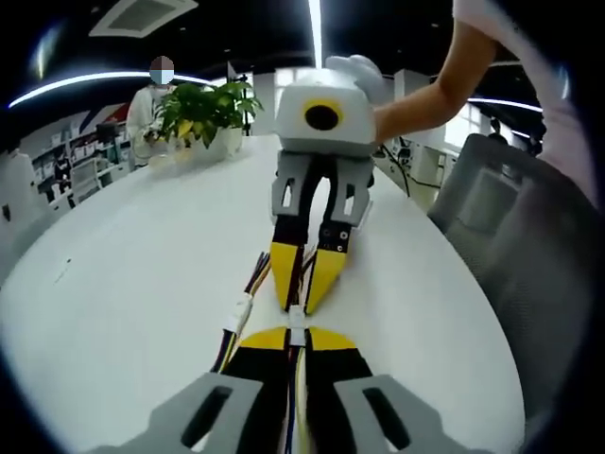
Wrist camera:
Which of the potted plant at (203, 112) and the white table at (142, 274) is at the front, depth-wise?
white table
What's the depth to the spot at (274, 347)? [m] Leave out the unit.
0.082
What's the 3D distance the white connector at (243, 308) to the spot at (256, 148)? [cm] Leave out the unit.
89.3
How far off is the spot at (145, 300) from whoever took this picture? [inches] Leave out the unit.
5.5
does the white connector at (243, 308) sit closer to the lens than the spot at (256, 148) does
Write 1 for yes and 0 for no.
1
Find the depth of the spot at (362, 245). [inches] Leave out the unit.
8.6
